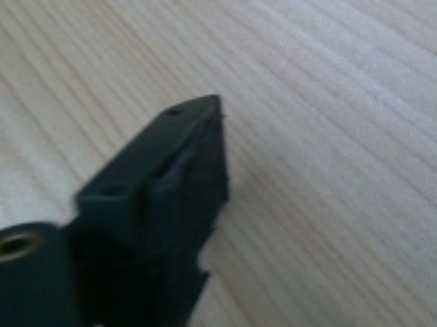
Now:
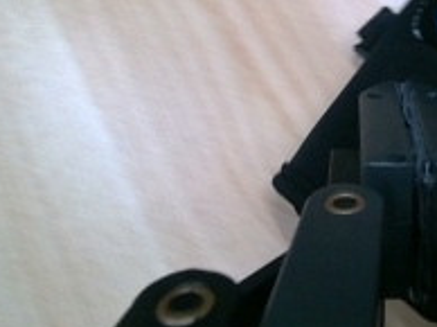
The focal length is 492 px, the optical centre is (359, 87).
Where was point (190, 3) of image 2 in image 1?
out of view
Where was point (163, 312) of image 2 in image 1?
on the gripper
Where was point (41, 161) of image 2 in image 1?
out of view
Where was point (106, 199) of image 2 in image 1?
out of view
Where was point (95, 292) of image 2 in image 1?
out of view
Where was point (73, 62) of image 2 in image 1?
out of view
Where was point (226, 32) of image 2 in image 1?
out of view
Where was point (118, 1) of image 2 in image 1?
out of view
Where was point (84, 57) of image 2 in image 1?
out of view
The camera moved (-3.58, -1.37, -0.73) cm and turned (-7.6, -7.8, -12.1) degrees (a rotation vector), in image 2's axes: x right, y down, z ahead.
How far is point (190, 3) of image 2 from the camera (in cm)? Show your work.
Match in image 1: out of view, so can't triangulate
Depth by eye ~ 13.1 cm
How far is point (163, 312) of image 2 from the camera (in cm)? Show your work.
Match in image 1: it moves with the camera, so can't triangulate
Depth by eye ~ 5.4 cm
